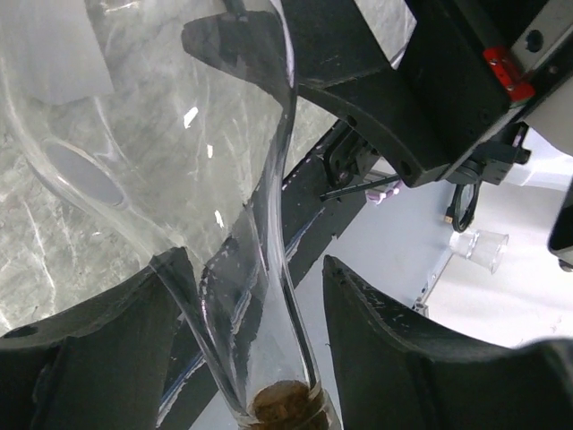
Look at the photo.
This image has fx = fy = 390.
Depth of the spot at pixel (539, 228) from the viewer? approximately 1072 millimetres
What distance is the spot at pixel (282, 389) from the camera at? approximately 112 millimetres
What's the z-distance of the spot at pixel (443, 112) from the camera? approximately 150 millimetres
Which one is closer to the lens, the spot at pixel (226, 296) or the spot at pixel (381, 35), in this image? the spot at pixel (226, 296)
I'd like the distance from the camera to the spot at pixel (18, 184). approximately 190 millimetres
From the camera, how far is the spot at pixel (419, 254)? approximately 708 millimetres
